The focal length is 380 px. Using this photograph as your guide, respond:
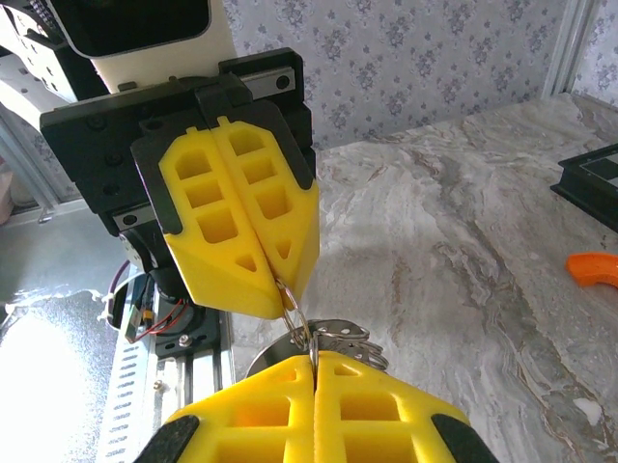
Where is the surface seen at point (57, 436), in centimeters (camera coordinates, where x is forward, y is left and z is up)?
(35.8, 24.2, -19.6)

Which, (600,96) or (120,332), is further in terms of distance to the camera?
(600,96)

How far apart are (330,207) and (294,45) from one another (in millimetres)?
287

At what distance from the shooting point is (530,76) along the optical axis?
771 millimetres

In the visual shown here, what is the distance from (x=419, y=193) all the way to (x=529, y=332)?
0.253 m

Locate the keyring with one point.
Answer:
(297,311)

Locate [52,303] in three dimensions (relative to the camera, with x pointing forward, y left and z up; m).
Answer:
(0.489, 0.338, -0.094)

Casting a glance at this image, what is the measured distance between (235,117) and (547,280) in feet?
1.353

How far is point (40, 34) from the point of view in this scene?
0.761ft

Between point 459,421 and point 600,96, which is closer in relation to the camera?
point 459,421

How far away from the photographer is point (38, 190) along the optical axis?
2.149 feet

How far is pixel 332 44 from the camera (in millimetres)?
639

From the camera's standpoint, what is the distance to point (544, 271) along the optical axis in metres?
0.423

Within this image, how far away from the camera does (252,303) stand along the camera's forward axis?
0.113 m

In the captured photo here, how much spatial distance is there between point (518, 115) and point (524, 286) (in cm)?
42.9

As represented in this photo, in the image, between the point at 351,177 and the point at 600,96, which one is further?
the point at 600,96

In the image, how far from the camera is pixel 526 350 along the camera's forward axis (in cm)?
35.6

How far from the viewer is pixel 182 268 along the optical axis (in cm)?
11.4
